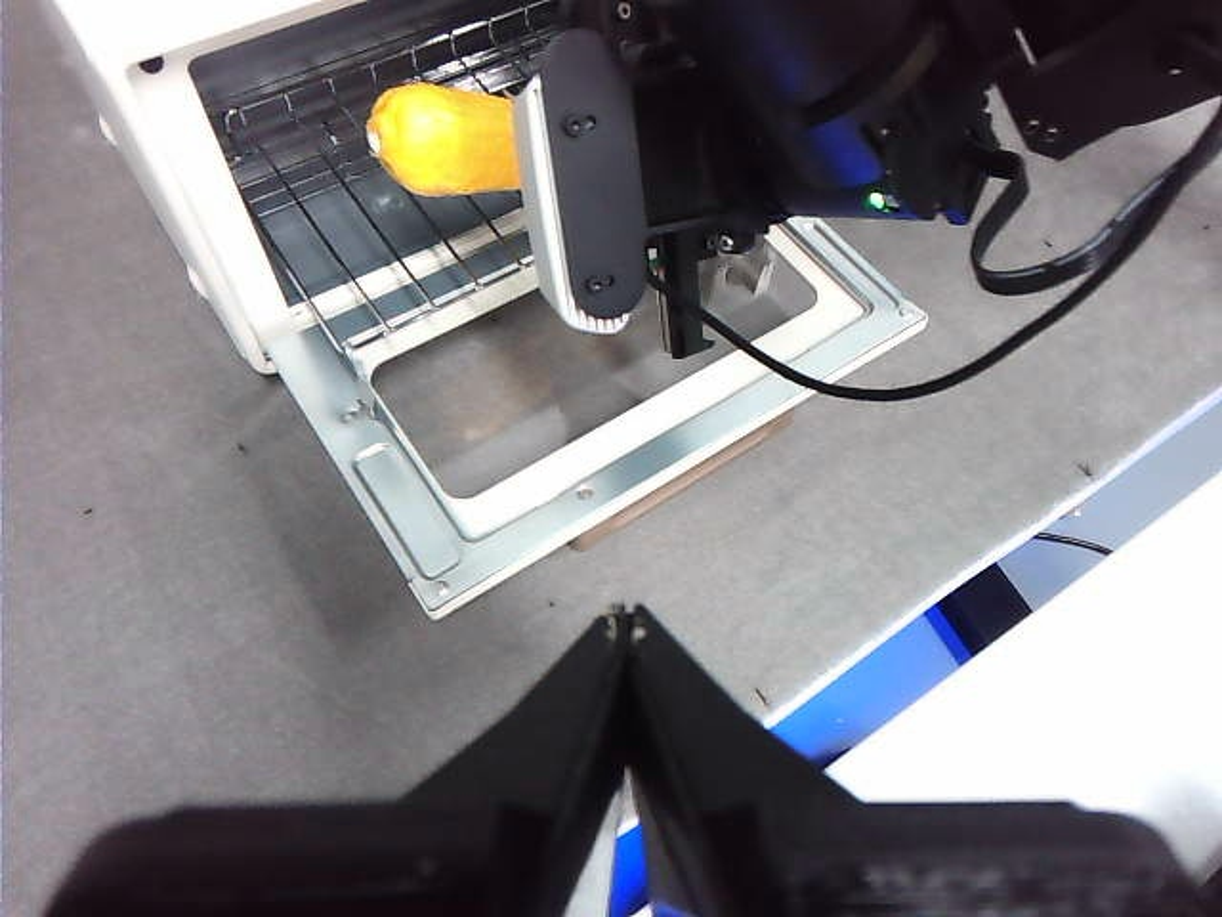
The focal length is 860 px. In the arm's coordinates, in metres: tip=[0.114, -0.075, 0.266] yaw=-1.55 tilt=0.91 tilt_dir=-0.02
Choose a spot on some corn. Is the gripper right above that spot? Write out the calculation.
Corn: at (440, 138)
Where the gripper would land: (597, 878)
Error right in the picture ≈ -0.060 m
Error up in the picture ≈ 0.209 m
Picture right, in the arm's axes = (cos(yaw), sin(yaw)) = (cos(-1.55), sin(-1.55)) = (0.021, -1.000)
Picture up, in the arm's axes = (-sin(yaw), cos(yaw)) = (1.000, 0.021)
Move = error right × picture right + error up × picture up = -0.060 × (0.021, -1.000) + 0.209 × (1.000, 0.021) = (0.208, 0.064) m
New position = tip + move = (0.114, -0.075) + (0.208, 0.064) = (0.322, -0.011) m
Distance to move = √(0.208² + 0.064²) = 0.218 m
Lined up (within 0.02 m)? 0.218 ≥ 0.02, so no
